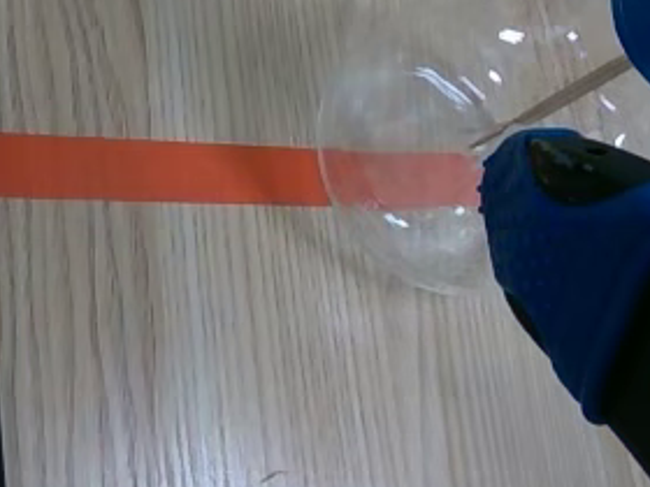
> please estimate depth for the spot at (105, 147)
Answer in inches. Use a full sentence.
Along the camera's viewing axis, the spot at (105, 147) is 10.6 inches out.
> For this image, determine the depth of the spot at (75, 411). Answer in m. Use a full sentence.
Relative to the camera, the spot at (75, 411) sits at a depth of 0.248 meters.
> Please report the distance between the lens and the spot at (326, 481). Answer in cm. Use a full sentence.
The depth of the spot at (326, 481) is 28.0 centimeters.
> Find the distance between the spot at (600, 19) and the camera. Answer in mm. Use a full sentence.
The estimated depth of the spot at (600, 19) from the camera is 230 millimeters.
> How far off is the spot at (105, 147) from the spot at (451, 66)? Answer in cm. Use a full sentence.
The spot at (105, 147) lies at a distance from the spot at (451, 66) of about 10.4 centimeters.
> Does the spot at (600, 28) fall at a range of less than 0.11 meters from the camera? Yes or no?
No
